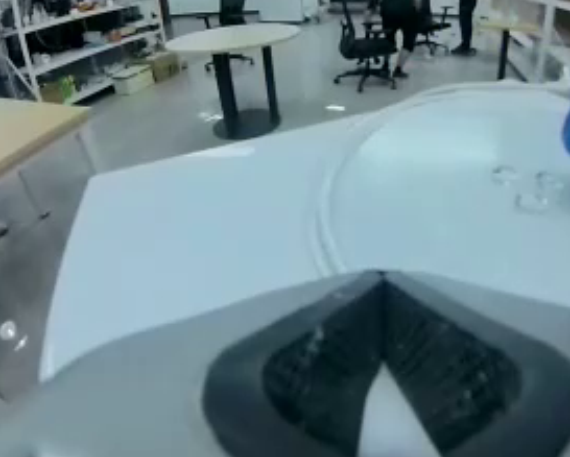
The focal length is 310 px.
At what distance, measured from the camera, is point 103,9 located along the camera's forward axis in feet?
9.406

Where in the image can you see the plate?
(504, 197)

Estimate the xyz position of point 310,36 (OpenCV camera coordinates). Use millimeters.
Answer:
(311, -3276, 4723)

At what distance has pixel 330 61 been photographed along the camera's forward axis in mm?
3594

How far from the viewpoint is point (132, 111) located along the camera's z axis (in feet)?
9.869

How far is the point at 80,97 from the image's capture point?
313.8 cm

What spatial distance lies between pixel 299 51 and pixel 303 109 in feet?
6.707

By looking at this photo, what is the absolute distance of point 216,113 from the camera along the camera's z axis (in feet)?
9.125

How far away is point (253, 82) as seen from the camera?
331.2cm

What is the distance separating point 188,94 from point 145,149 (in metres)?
1.125

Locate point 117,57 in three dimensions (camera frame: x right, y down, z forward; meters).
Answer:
(-2.428, -2.133, 3.801)

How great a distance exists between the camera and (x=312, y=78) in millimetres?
3189

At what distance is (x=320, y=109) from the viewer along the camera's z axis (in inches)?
102.32
